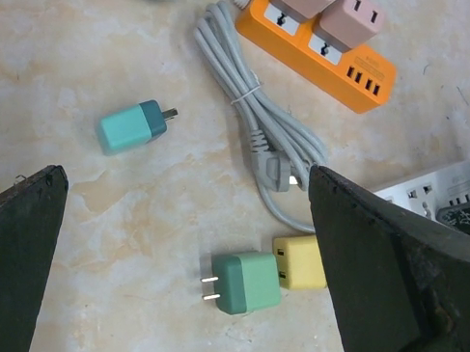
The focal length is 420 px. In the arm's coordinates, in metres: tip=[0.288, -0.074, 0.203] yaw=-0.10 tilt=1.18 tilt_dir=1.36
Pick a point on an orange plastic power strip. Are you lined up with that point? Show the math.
Orange plastic power strip: at (357, 80)
Where the gripper would land if lowered straight down: (119, 215)
Error right in the picture ≈ 0.212 m
Error up in the picture ≈ 0.128 m
Picture right, in the arm's axes = (cos(yaw), sin(yaw)) = (cos(-0.10), sin(-0.10)) = (0.995, -0.100)
Picture up, in the arm's axes = (-sin(yaw), cos(yaw)) = (0.100, 0.995)
Move = error right × picture right + error up × picture up = 0.212 × (0.995, -0.100) + 0.128 × (0.100, 0.995) = (0.224, 0.106) m
Goal = tip + move = (0.288, -0.074) + (0.224, 0.106) = (0.512, 0.032) m
Distance to move = √(0.224² + 0.106²) = 0.248 m
Lined up (within 0.02 m)? 0.248 ≥ 0.02, so no
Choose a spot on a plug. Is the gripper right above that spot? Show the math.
Plug: at (132, 127)
Where the gripper would land if lowered straight down: (119, 215)
Error right in the picture ≈ 0.001 m
Error up in the picture ≈ 0.059 m
Picture right, in the arm's axes = (cos(yaw), sin(yaw)) = (cos(-0.10), sin(-0.10)) = (0.995, -0.100)
Picture up, in the arm's axes = (-sin(yaw), cos(yaw)) = (0.100, 0.995)
Move = error right × picture right + error up × picture up = 0.001 × (0.995, -0.100) + 0.059 × (0.100, 0.995) = (0.007, 0.059) m
Goal = tip + move = (0.288, -0.074) + (0.007, 0.059) = (0.295, -0.015) m
Distance to move = √(0.007² + 0.059²) = 0.059 m
Lined up (within 0.02 m)? 0.059 ≥ 0.02, so no
